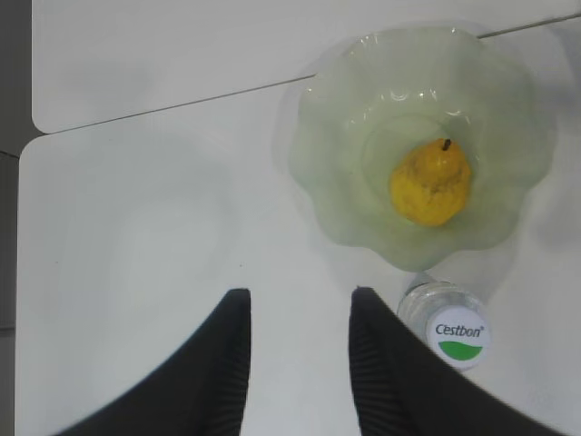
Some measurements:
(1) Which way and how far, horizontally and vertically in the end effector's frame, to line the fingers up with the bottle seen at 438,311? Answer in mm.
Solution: 77 right / 68 down
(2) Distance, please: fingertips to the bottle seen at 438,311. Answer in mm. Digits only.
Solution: 147
